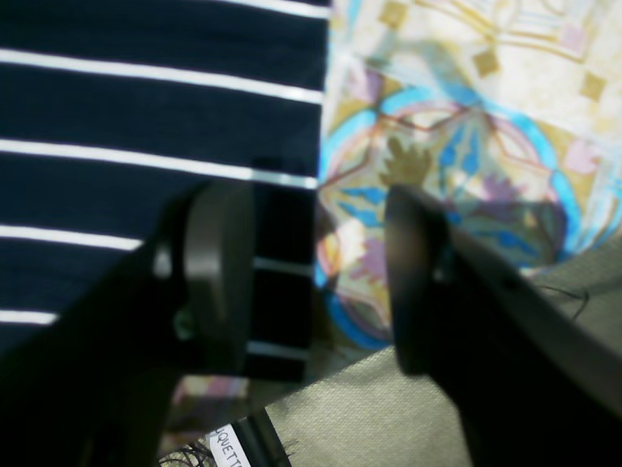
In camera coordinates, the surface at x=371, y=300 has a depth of 0.143 meters.
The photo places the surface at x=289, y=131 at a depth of 0.141 meters.
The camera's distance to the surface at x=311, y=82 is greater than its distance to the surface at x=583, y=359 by 0.082 meters.
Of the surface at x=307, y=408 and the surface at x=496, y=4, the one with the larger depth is the surface at x=307, y=408.
